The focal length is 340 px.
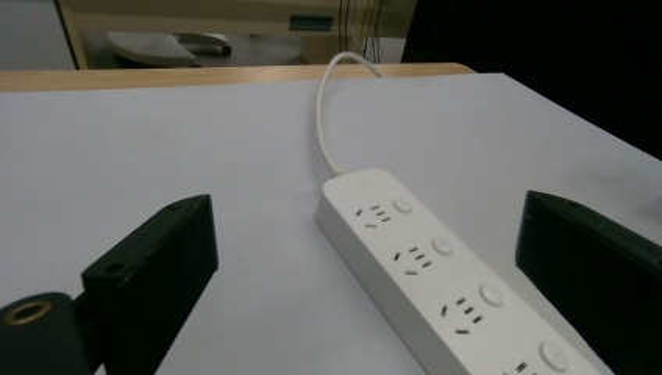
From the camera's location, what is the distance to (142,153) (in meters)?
0.288

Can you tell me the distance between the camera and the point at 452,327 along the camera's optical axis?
0.184m

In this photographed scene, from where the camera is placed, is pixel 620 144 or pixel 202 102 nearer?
pixel 202 102

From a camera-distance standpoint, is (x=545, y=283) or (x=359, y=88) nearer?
(x=545, y=283)

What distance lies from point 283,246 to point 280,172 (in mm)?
82

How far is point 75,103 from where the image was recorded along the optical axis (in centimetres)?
32.5

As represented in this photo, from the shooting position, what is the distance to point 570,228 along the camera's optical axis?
0.077 m

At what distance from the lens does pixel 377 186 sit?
263 millimetres

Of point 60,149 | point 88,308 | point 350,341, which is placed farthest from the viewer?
point 60,149

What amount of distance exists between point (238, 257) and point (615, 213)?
386mm

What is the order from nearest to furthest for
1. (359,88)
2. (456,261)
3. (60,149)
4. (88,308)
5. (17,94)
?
(88,308) < (456,261) < (60,149) < (17,94) < (359,88)

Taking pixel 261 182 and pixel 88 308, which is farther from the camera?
pixel 261 182

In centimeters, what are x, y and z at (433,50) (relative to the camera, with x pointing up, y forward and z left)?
(54.1, 133.3, -40.2)

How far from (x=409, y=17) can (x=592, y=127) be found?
1.279 m

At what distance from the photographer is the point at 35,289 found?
187mm

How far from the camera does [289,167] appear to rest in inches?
12.20

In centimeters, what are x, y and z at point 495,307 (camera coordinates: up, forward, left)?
(-7.0, 19.9, -9.7)

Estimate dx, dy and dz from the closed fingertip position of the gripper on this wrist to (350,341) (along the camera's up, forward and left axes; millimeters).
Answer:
(-83, 85, -2)

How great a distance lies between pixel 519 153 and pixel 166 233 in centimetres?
43.6

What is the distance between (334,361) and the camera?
188 millimetres

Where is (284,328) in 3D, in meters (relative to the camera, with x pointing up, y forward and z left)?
(-0.082, 0.197, 0.027)

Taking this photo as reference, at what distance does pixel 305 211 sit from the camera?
27.2cm

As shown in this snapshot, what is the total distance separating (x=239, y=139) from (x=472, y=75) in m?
0.464

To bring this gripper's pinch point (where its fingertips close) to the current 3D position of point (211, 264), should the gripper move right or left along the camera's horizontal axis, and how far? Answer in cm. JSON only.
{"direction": "left", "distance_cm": 4.2}

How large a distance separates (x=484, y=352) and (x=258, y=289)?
0.437ft

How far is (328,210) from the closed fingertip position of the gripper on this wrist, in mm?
133

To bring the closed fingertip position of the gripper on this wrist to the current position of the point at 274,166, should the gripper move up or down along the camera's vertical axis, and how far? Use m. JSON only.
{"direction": "up", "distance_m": 0.027}
